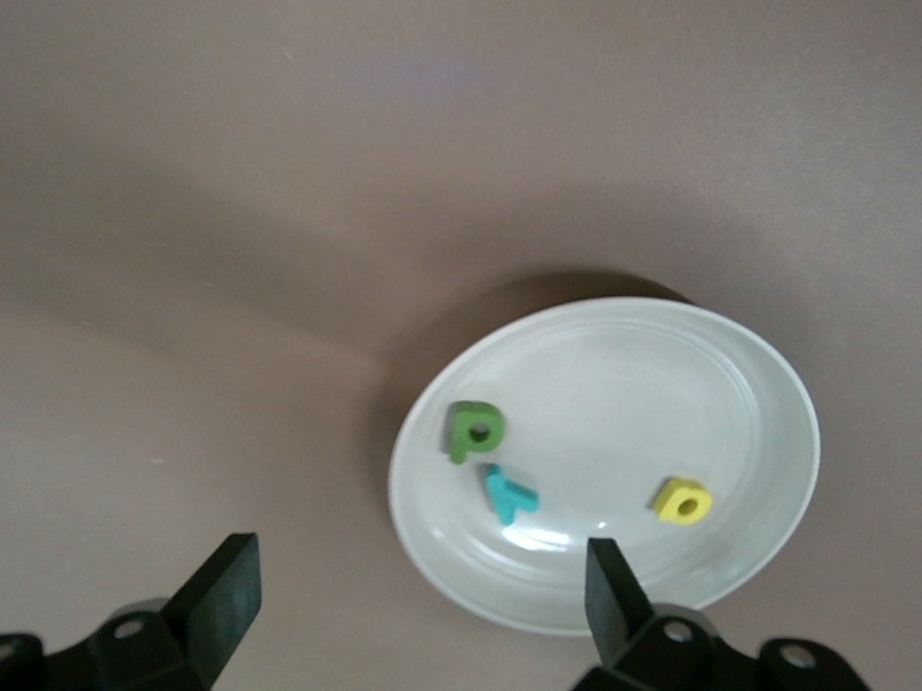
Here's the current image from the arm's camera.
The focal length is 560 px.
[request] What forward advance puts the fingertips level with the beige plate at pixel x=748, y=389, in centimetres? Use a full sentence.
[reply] Moving straight along its axis, the tool tip reaches the level of the beige plate at pixel x=748, y=389 after 9.2 cm.
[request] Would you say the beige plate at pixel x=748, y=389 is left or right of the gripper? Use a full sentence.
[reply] Measured against the claw, the beige plate at pixel x=748, y=389 lies right.
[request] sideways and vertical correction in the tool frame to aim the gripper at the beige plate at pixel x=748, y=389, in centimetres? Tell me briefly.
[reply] You'd move 14.1 cm right and 3.0 cm up.
